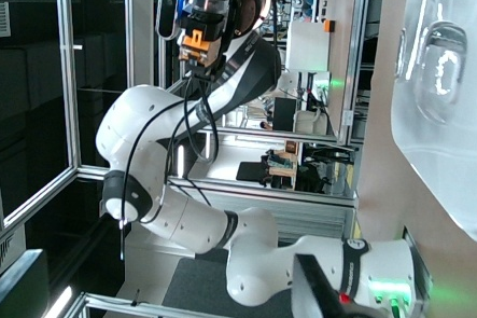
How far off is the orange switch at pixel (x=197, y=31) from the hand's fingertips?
326 mm

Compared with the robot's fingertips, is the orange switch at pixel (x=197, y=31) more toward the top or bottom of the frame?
top

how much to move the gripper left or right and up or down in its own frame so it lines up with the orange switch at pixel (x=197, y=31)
10 mm right, 111 mm up

